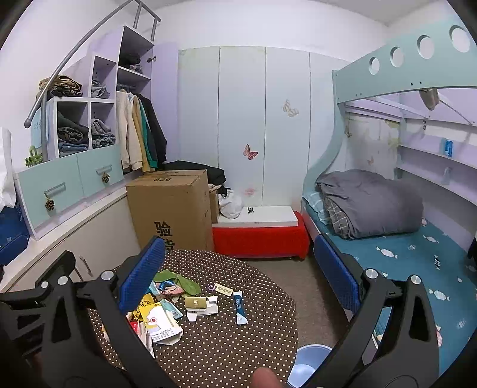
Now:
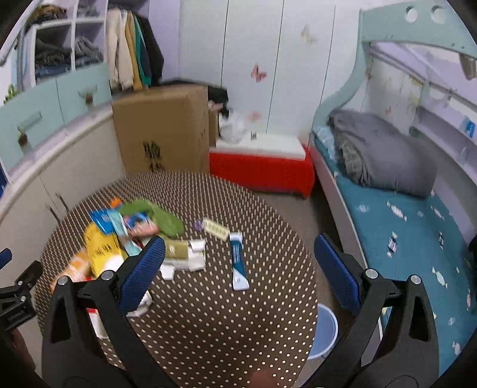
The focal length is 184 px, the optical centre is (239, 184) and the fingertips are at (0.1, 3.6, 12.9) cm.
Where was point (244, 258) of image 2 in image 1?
[244, 306]
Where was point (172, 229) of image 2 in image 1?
[193, 290]
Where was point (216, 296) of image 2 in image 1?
[226, 330]
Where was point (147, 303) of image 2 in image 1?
[179, 335]
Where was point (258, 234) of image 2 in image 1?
[253, 292]
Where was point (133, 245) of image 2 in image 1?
[165, 301]
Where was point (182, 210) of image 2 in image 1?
[197, 278]
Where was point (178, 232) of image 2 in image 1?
[197, 291]
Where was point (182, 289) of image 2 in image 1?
[203, 327]
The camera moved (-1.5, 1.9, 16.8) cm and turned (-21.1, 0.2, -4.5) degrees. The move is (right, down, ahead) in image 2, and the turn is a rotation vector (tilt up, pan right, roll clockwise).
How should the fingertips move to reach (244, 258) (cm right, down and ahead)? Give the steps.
Same point in image 1: (244, 306)
Lens distortion: too large to triangulate
Depth ~ 28.8 cm
Right of the camera ~ 0.9 cm
Down from the camera ~ 12.3 cm
From the fingertips = (right, down, depth) - fingertips = (0.9, 12.3, 28.8) - (0.1, 3.6, 12.9) = (0.8, 8.7, 15.9) cm
Between the fingers? no
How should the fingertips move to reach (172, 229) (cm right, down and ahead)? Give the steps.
Same point in image 1: (193, 290)
Lens distortion: too large to triangulate
Depth ~ 30.6 cm
Right of the camera ~ -12.0 cm
Down from the camera ~ 8.1 cm
From the fingertips = (right, down, depth) - fingertips = (-12.0, 8.1, 30.6) - (0.1, 3.6, 12.9) = (-12.1, 4.5, 17.7) cm
Between the fingers? no
